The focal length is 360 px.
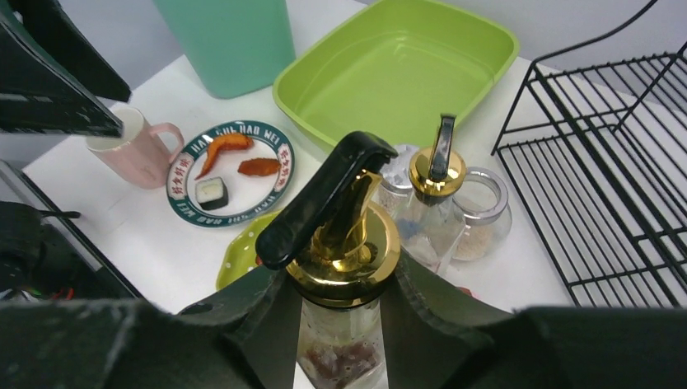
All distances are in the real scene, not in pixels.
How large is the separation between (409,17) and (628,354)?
731 millimetres

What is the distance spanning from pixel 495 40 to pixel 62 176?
76.2cm

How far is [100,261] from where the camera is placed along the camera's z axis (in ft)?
1.665

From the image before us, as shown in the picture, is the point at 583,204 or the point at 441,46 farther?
the point at 441,46

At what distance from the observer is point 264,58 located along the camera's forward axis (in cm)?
61.8

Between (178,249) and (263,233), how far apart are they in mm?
474

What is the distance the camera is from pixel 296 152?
0.576 meters

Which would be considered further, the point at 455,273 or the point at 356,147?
the point at 455,273

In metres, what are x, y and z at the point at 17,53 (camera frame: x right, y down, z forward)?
(-0.195, -0.084, 0.213)

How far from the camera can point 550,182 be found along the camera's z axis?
499 mm

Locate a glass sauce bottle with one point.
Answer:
(344, 248)

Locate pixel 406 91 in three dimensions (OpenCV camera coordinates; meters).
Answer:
(0.111, -0.181, 0.627)

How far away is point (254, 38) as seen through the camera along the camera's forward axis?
22.80 inches

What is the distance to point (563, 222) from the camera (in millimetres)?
467

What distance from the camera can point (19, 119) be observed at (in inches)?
8.95

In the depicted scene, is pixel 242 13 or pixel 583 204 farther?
pixel 242 13

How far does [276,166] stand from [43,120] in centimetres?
32.2

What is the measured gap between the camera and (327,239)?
0.096 meters
